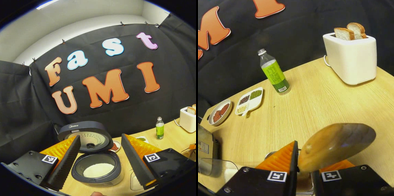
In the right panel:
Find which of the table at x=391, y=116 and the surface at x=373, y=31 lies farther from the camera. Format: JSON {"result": "surface at x=373, y=31"}
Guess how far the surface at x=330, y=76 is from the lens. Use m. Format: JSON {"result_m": 0.391}
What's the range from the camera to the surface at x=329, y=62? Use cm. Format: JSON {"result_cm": 40.1}
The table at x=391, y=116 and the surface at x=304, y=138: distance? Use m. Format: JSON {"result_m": 0.221}
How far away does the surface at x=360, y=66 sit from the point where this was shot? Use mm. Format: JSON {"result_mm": 242}
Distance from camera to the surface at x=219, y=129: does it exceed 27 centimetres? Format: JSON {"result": true}
